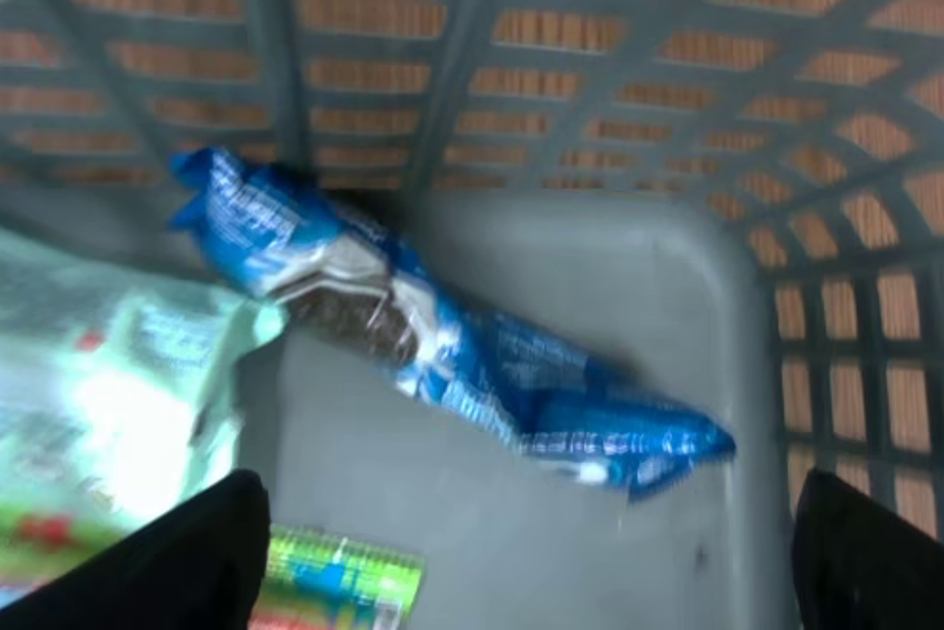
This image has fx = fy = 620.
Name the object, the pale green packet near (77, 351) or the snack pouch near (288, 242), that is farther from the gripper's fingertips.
the pale green packet

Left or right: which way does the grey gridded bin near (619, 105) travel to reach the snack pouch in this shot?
left

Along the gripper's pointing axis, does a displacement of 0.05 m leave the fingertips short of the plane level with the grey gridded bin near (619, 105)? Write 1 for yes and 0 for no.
1

